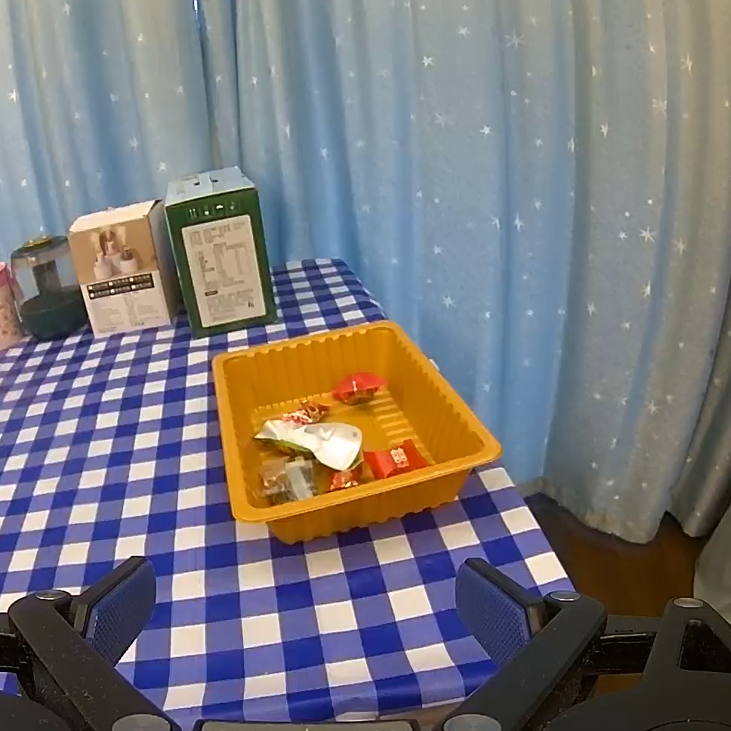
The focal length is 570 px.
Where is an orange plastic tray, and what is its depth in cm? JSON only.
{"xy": [259, 383], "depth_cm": 62.6}
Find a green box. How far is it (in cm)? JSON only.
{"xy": [213, 212], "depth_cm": 70.4}
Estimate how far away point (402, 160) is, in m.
0.94
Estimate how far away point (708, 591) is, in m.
1.09
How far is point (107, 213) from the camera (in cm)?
81.5
